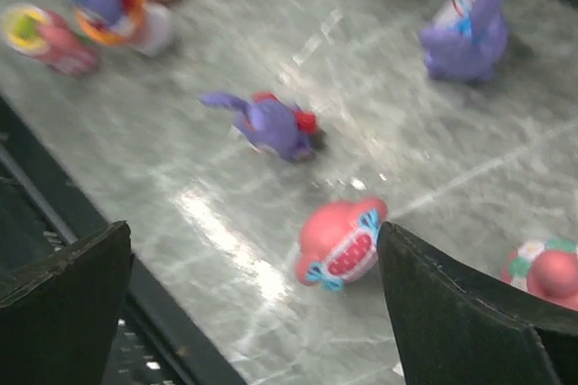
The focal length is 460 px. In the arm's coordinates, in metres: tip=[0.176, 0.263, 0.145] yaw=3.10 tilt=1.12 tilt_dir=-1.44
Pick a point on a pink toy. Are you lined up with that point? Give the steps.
Pink toy: at (338, 235)
Going straight down, the gripper lands at: (313, 249)
Offset right in the picture ≈ 0.013 m
Offset up in the picture ≈ 0.006 m
Picture right, in the arm's axes = (cos(yaw), sin(yaw)) = (cos(3.10), sin(3.10)) = (-0.999, 0.042)
Picture up, in the arm's axes = (-sin(yaw), cos(yaw)) = (-0.042, -0.999)
Move = offset right × picture right + offset up × picture up = 0.013 × (-0.999, 0.042) + 0.006 × (-0.042, -0.999) = (-0.013, -0.005) m
New position = tip + move = (0.176, 0.263) + (-0.013, -0.005) = (0.163, 0.258) m
Length of the move = √((-0.013)² + (-0.005)²) = 0.014 m
Lined up (within 0.02 m)? 0.014 < 0.02, so yes
